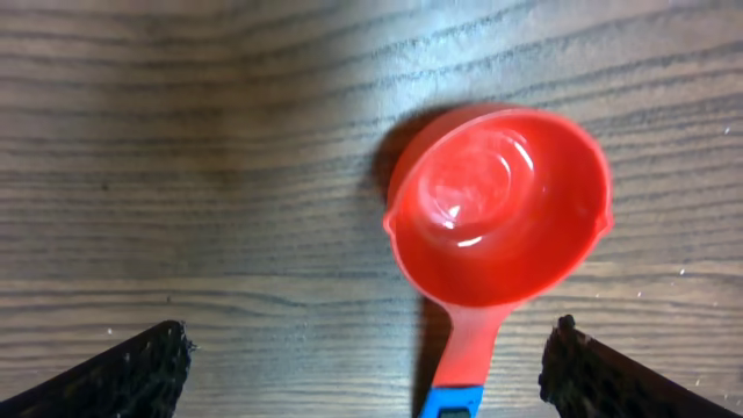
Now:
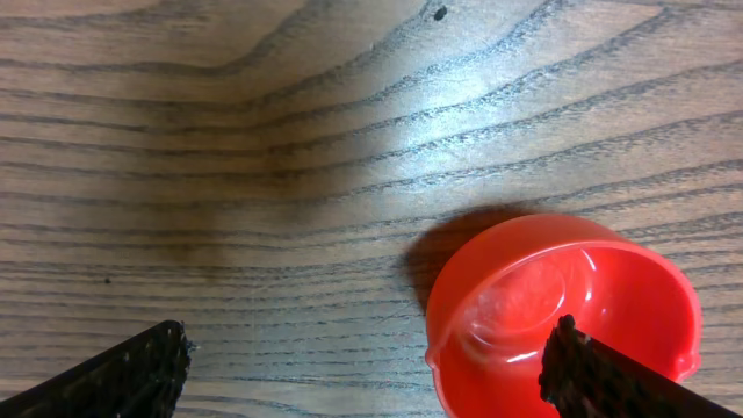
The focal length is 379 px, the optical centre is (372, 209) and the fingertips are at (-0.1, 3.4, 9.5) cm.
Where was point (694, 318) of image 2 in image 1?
[606, 181]
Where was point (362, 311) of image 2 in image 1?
[334, 208]
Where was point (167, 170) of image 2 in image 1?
[151, 81]
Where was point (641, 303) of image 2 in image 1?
[565, 174]
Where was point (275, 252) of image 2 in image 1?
[253, 156]
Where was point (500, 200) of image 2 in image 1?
[452, 100]
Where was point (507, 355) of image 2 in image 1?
[462, 238]
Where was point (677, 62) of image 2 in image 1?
out of view
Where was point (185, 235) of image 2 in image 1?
[172, 142]
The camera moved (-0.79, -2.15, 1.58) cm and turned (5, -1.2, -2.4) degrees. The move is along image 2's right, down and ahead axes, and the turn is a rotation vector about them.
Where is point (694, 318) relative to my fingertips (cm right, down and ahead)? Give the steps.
Same point in image 1: (606, 181)
Lens distortion: small
Corrected for the turn = (606, 181) rotated by (-5, 1.2, 2.4) degrees = (617, 224)
Shift in y = 224 - 318 = -94 px
Pixels from centre = 224 - 209 = 15 px
Depth = (focal length · move down - pixels from centre · move ahead) / shift = (379 · (-2.15) - 15 · 1.58) / (-94) = (-814.85 - 23.7) / (-94) = -838.55 / (-94) = 8.9 cm
Right of the camera = (x - centre x) · depth / focal length = (694 - 372) · 8.9 / 379 = 7.6 cm
Down from the camera = (y - centre y) · depth / focal length = (318 - 209) · 8.9 / 379 = 2.6 cm
From the fingertips = (right, down, depth) - fingertips = (7.6, 2.6, 8.9) - (-0.1, 3.4, 9.5) = (7.7, -0.8, -0.6) cm
Between the fingers? no
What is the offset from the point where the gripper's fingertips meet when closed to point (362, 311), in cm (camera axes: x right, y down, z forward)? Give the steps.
Same point in image 1: (334, 208)
Lens distortion: small
Corrected for the turn = (334, 208) rotated by (-5, 1.2, 2.4) degrees = (341, 240)
Shift in y = 240 - 311 = -71 px
Pixels from centre = 240 - 209 = 31 px
Depth = (focal length · move down - pixels from centre · move ahead) / shift = (379 · (-2.15) - 31 · 1.58) / (-71) = (-814.85 - 48.98) / (-71) = -863.83 / (-71) = 12.2 cm
Right of the camera = (x - centre x) · depth / focal length = (362 - 372) · 12.2 / 379 = -0.3 cm
Down from the camera = (y - centre y) · depth / focal length = (311 - 209) · 12.2 / 379 = 3.3 cm
From the fingertips = (right, down, depth) - fingertips = (-0.3, 3.3, 12.2) - (-0.1, 3.4, 9.5) = (-0.2, -0.1, 2.7) cm
Between the fingers? no
